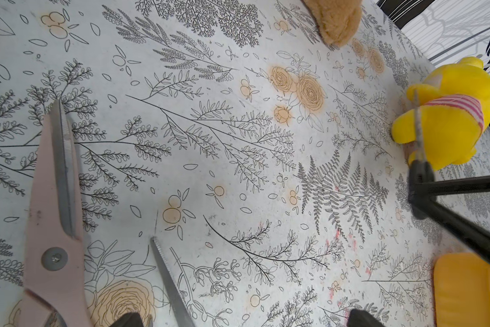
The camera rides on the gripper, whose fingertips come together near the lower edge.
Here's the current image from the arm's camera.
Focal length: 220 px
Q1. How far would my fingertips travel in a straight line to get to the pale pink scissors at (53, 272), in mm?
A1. 106 millimeters

